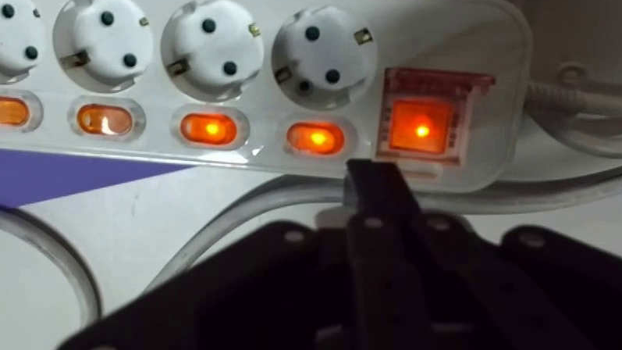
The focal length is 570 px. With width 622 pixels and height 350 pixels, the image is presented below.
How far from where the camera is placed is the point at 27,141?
225 mm

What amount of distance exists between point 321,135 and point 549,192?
0.365 ft

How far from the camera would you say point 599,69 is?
0.828 ft

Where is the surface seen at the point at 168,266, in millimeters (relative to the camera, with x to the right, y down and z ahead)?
(-69, 45, 279)

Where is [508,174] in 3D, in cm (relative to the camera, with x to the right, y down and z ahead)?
(8.8, -0.1, 26.5)

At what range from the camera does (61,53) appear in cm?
21.6

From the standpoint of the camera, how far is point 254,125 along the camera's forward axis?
222 millimetres

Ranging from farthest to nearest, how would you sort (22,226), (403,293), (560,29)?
(22,226), (560,29), (403,293)

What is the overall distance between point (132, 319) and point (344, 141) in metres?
0.140

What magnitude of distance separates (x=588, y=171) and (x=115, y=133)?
0.205 m

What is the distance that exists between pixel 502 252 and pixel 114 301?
0.719 feet

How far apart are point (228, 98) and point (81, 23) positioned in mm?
68

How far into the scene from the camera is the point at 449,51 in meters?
0.210

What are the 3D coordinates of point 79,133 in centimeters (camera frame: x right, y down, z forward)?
(-9.3, -1.6, 22.3)

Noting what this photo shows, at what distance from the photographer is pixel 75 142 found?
225mm

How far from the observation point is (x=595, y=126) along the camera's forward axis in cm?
25.1

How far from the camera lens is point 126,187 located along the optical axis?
269 mm

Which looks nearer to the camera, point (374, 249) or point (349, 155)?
point (374, 249)

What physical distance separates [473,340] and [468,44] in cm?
13.6

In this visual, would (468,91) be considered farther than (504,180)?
No

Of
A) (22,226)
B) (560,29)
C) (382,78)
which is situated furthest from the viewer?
(22,226)

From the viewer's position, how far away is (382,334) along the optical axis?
8.8 centimetres

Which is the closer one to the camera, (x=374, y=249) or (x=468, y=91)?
(x=374, y=249)
